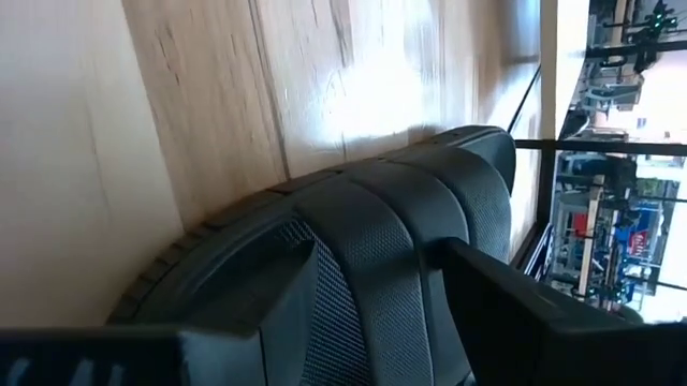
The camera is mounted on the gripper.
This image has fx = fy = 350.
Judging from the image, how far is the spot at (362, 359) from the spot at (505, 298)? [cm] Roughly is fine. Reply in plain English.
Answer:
Around 5 cm.
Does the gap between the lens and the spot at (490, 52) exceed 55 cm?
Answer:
No.
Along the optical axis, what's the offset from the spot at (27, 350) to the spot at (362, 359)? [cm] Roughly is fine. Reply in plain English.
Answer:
Around 7 cm deeper.
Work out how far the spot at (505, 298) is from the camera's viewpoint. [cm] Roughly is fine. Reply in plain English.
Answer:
The camera is 7 cm from the spot at (505, 298).
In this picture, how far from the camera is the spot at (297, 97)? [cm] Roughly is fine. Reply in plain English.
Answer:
The depth is 13 cm.
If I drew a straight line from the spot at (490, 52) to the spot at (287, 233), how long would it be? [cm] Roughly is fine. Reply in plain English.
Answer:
Close to 26 cm.
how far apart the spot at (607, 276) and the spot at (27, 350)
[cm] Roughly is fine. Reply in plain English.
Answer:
approx 433 cm
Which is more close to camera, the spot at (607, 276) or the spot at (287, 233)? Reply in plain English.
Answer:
Going with the spot at (287, 233).
